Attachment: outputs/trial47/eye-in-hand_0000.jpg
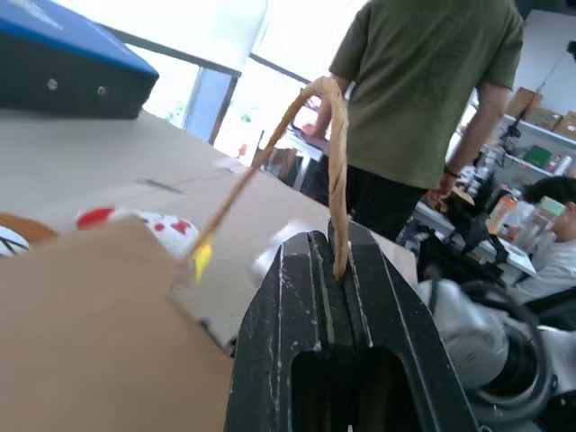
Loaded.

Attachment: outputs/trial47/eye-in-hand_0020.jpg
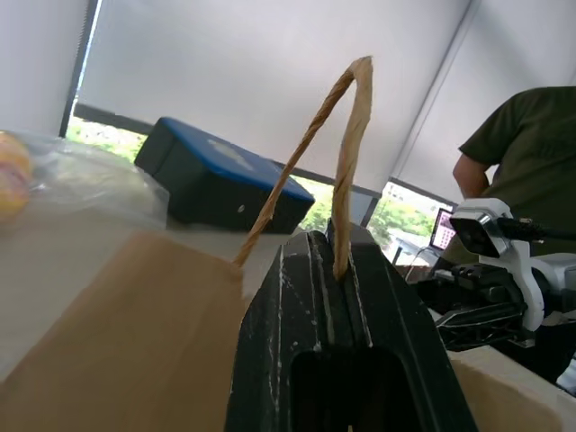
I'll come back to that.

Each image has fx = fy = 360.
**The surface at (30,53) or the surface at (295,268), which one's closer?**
The surface at (295,268), I think.

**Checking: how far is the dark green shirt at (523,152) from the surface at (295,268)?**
Around 41.3 inches.

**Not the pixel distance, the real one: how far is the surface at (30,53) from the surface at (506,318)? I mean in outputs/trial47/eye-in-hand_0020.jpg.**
I'd say 30.2 inches.

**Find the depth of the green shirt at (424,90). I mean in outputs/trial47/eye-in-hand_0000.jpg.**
Looks like 39.1 inches.

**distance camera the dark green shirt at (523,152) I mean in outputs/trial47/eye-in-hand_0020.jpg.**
Around 35.8 inches.

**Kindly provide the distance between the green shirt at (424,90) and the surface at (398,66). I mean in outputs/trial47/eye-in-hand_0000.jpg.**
About 3.9 inches.

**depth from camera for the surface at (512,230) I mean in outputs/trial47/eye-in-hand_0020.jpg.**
It's about 10.7 inches away.

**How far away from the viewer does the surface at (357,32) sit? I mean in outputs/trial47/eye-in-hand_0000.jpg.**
I'd estimate 41.8 inches.

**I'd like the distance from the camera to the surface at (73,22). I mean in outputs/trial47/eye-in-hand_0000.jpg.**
It's about 21.3 inches away.

